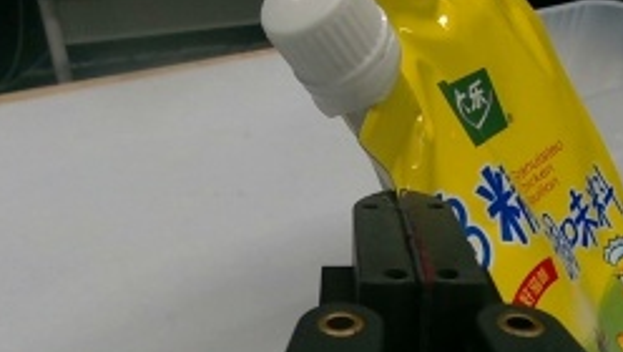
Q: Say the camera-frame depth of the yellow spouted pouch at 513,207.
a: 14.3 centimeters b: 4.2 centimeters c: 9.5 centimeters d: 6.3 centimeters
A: a
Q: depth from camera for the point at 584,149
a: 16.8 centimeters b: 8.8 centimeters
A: a
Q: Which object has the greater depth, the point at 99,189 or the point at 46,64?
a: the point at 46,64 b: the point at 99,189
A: a
